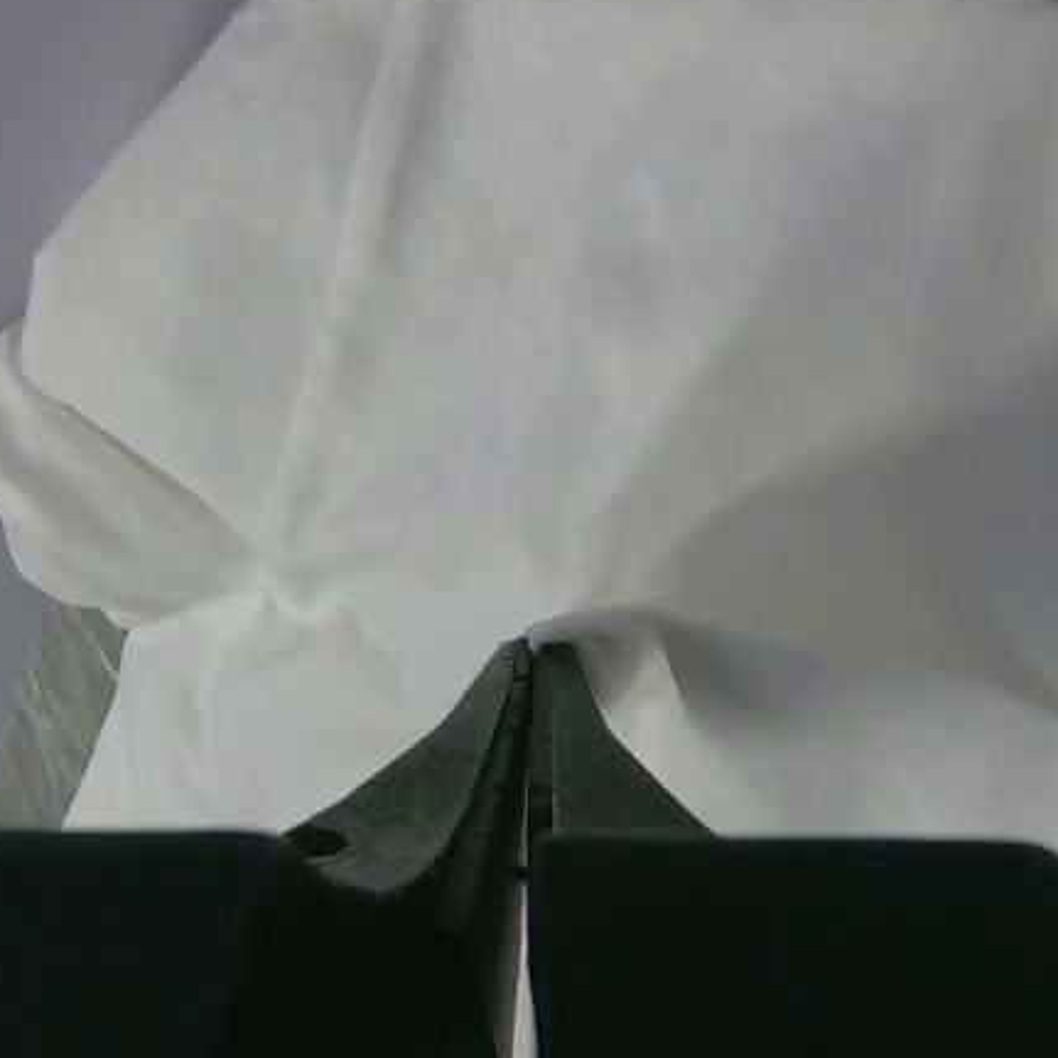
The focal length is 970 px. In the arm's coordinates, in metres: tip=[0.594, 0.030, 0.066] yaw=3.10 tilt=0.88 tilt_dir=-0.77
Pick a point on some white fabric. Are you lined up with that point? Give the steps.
White fabric: at (828, 337)
Going straight down, the gripper lands at: (689, 596)
Error right in the image ≈ 0.021 m
Error up in the image ≈ 0.048 m
Image right, in the arm's axes = (cos(yaw), sin(yaw)) = (cos(3.10), sin(3.10)) = (-0.999, 0.042)
Image up, in the arm's axes = (-sin(yaw), cos(yaw)) = (-0.042, -0.999)
Move = error right × image right + error up × image up = 0.021 × (-0.999, 0.042) + 0.048 × (-0.042, -0.999) = (-0.023, -0.047) m
Target = tip + move = (0.594, 0.030) + (-0.023, -0.047) = (0.571, -0.017) m
Distance to move = √((-0.023)² + (-0.047)²) = 0.052 m
Lined up (within 0.02 m)? 0.052 ≥ 0.02, so no
